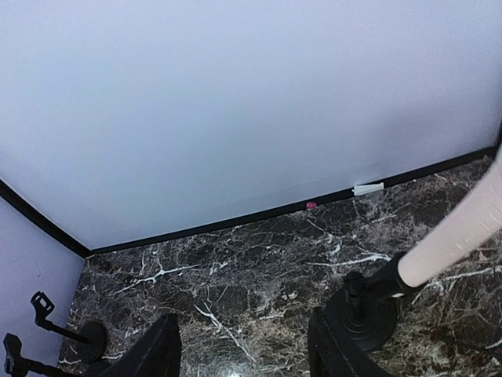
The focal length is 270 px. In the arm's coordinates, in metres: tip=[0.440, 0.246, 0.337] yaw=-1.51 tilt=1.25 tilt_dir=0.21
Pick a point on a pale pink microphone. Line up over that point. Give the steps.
Pale pink microphone: pixel (455, 236)
Where the gripper would land: (337, 371)
Offset right in the image: about 0.125 m
Offset up in the image: about 0.051 m
Image right, in the arm's axes = (cos(yaw), sin(yaw)) = (cos(-1.51), sin(-1.51)) = (0.061, -0.998)
Image up, in the arm's axes = (-sin(yaw), cos(yaw)) = (0.998, 0.061)
Move = offset right * image right + offset up * image up = 0.125 * (0.061, -0.998) + 0.051 * (0.998, 0.061) = (0.059, -0.122) m
Goal = tip + move = (0.440, 0.246) + (0.059, -0.122) = (0.499, 0.124) m
Length of the move = sqrt(0.059^2 + (-0.122)^2) = 0.136 m
Lined up before moving (within 0.02 m)? 0.136 >= 0.02, so no
